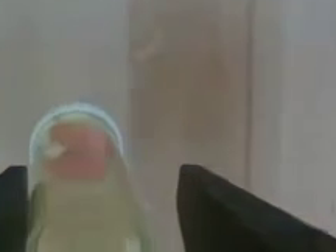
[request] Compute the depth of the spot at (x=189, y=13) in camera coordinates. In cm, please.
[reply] That's 14.3 centimetres.
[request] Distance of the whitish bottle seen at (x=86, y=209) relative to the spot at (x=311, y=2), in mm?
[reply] Close to 85 millimetres.
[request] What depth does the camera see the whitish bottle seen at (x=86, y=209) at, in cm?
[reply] Roughly 12.2 centimetres from the viewpoint.
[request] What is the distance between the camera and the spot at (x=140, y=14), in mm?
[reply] Close to 140 millimetres.
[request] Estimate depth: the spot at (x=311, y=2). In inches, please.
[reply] Depth: 5.9 inches.
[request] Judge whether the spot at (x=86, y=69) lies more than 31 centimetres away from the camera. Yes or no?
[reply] no
